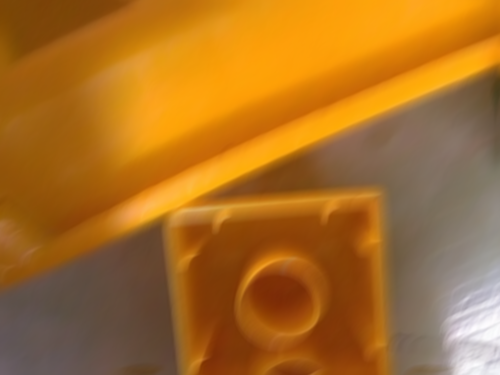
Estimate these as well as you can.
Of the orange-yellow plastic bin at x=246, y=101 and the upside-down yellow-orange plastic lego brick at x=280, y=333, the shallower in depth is the orange-yellow plastic bin.
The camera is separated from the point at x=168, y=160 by 6.2 centimeters.
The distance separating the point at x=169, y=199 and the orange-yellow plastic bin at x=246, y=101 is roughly 1.6 centimeters.
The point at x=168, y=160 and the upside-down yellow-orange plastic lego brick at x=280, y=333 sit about 3.5 centimeters from each other.
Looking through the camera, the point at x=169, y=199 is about 6.6 centimeters away.
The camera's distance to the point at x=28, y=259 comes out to 6.5 centimeters.
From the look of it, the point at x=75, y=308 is 10.5 centimeters from the camera.
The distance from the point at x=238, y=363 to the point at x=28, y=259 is 4.2 centimeters.
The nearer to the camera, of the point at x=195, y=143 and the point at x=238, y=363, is the point at x=195, y=143.
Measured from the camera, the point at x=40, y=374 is 10.6 centimeters away.
